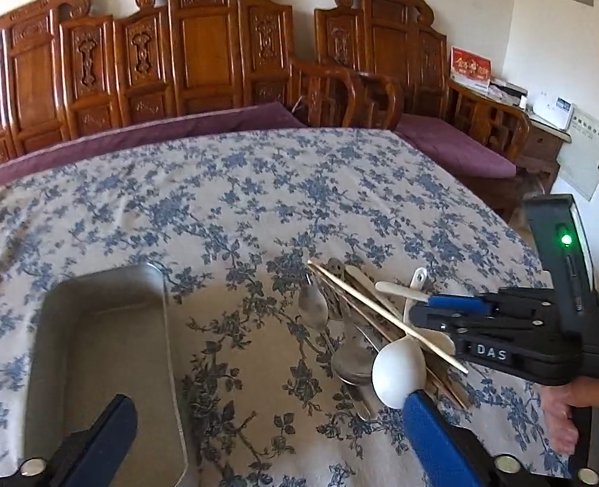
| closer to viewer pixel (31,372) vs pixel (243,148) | pixel (31,372) |
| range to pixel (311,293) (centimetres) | 34.9 |
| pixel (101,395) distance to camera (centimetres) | 22.6 |
